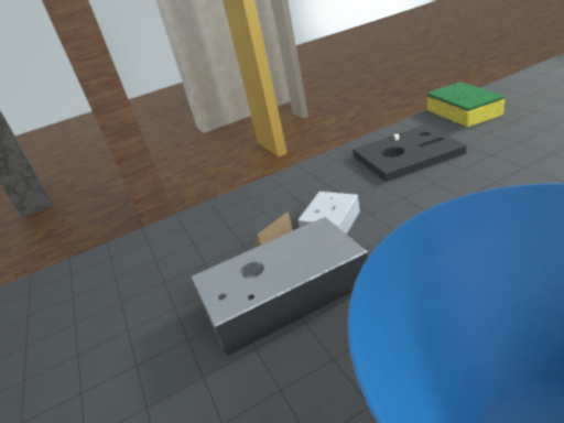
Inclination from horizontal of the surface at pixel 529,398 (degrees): 0
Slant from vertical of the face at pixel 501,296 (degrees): 33
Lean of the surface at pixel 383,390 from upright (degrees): 26
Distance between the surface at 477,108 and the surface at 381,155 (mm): 181
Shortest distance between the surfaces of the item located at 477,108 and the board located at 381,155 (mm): 55
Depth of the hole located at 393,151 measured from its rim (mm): 12
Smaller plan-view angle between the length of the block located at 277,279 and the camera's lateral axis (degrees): 26
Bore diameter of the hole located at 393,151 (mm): 34
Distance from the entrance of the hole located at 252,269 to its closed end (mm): 16
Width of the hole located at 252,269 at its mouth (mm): 24
